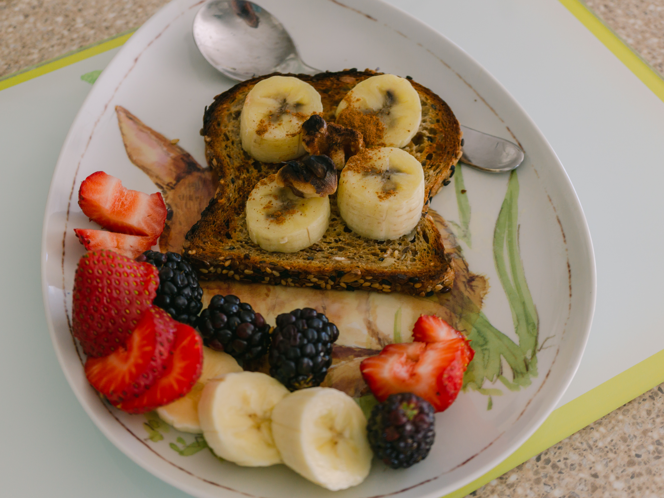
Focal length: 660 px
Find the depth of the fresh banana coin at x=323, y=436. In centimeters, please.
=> It's about 21.1 cm away.
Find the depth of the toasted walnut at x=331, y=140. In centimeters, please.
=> It's about 26.3 cm away.
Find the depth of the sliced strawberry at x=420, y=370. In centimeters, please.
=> It's about 22.5 cm away.
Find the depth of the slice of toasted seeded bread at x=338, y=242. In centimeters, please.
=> It's about 27.0 cm away.
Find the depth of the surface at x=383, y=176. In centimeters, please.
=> It's about 25.9 cm away.
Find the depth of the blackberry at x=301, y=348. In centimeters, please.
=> It's about 22.3 cm away.
